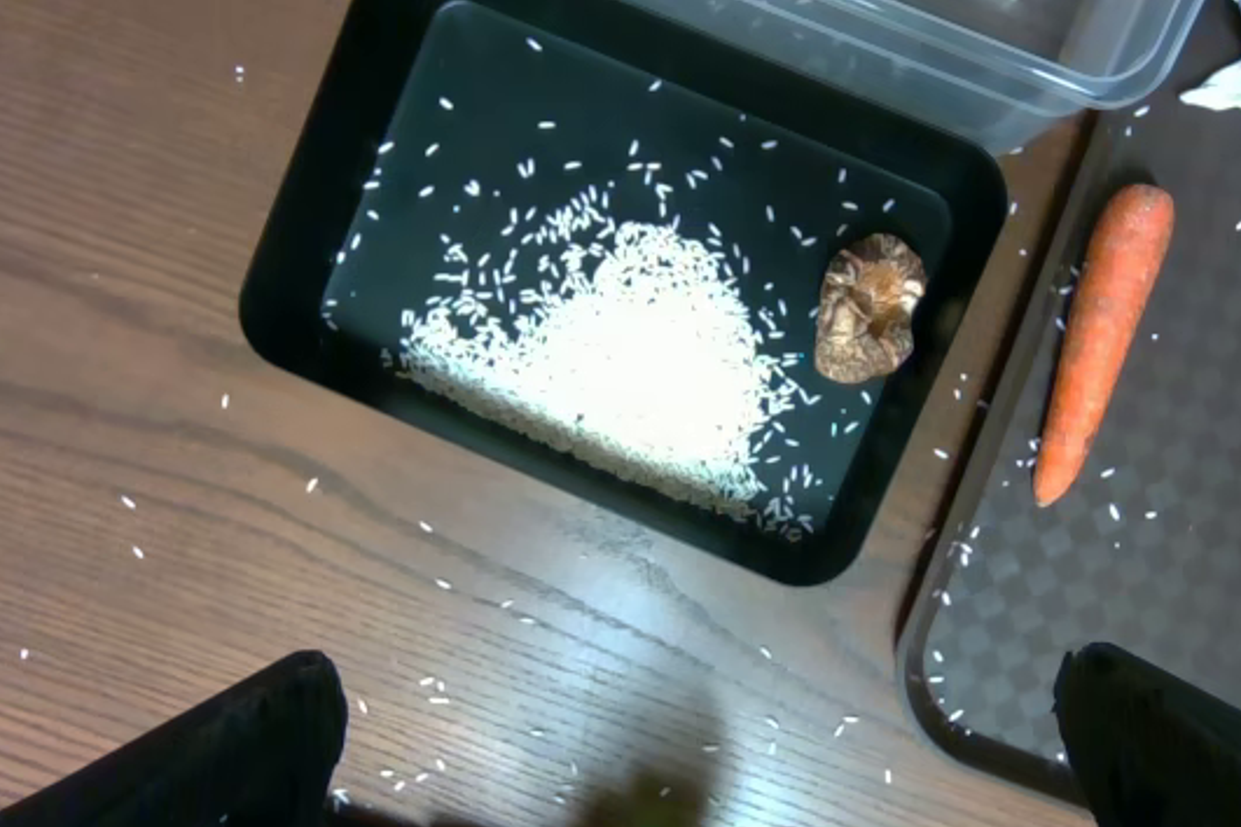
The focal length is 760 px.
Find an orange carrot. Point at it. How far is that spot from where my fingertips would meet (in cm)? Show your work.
Where the fingertips would meet: at (694, 687), depth ≈ 9.5 cm
Orange carrot: at (1134, 227), depth ≈ 30.0 cm
Forward = object depth - fingertip depth = 30.0 - 9.5 = 20.5 cm
Right of the fingertips ≈ 17.3 cm
Down from the fingertips ≈ -11.0 cm
Total distance = sqrt(forward^2 + right^2 + down^2) = sqrt(20.5^2 + 17.3^2 + (-11.0)^2) = 29.0 cm
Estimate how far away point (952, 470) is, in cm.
33.4
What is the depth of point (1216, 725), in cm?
7.0
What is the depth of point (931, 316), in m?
0.321
